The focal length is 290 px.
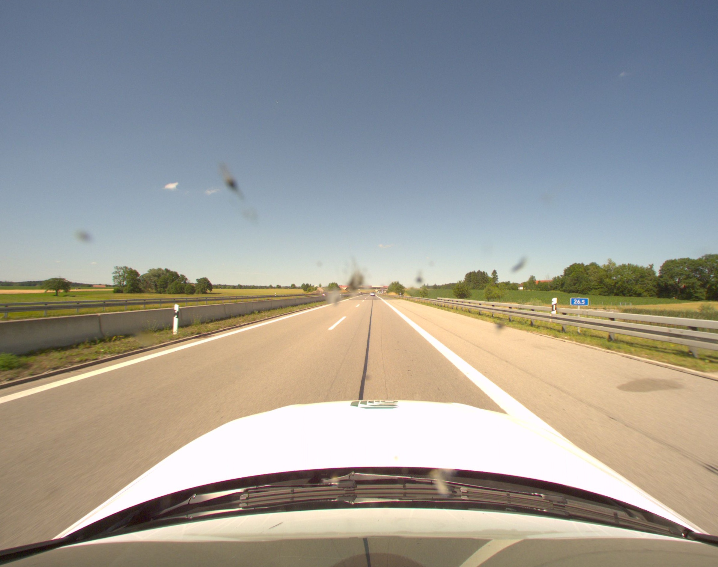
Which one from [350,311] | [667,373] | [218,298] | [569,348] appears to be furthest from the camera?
[218,298]

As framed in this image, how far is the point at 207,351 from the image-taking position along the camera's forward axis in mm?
7749

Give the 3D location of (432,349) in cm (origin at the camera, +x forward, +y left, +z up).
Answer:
(737, -191, -169)

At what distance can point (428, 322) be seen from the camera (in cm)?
1369

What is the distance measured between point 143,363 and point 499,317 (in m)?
15.9

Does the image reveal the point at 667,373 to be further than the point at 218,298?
No

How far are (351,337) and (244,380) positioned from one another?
4915mm

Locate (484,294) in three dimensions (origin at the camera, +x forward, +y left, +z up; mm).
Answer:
(66259, -29158, -2506)

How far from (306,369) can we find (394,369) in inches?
67.4

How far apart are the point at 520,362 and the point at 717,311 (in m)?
68.2

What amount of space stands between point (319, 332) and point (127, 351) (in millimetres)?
5481

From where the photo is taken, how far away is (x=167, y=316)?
11420 mm

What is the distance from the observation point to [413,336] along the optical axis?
962cm

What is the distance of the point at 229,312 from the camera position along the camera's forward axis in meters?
16.2

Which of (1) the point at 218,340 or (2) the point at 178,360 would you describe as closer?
(2) the point at 178,360

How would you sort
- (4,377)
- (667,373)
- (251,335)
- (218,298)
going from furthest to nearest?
1. (218,298)
2. (251,335)
3. (4,377)
4. (667,373)

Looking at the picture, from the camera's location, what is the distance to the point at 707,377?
459 cm

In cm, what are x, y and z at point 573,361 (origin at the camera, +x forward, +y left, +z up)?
(585, -450, -161)

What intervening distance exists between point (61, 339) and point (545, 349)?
12143 millimetres

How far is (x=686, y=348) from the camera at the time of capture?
6.38 m

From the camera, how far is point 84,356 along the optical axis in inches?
275

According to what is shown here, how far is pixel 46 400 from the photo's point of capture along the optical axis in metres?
4.39
